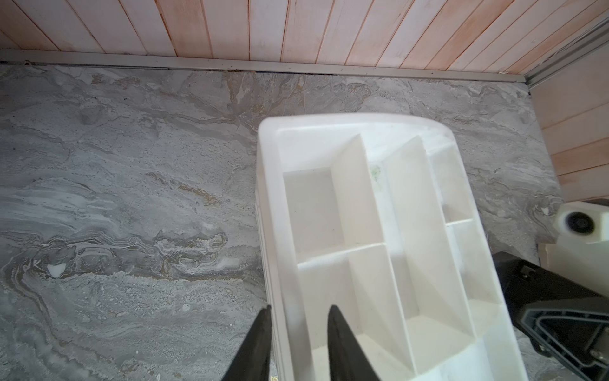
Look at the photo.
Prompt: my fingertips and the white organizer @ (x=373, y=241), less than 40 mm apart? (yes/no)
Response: No

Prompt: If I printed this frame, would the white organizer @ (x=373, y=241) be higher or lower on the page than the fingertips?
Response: Higher

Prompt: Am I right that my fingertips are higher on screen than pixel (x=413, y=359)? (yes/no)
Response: Yes

